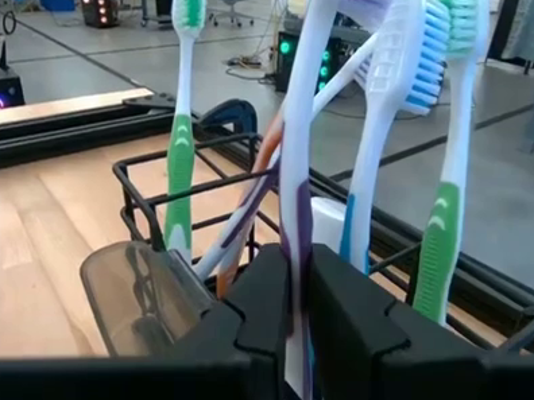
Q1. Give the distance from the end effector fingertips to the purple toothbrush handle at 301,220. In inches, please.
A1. 0.6

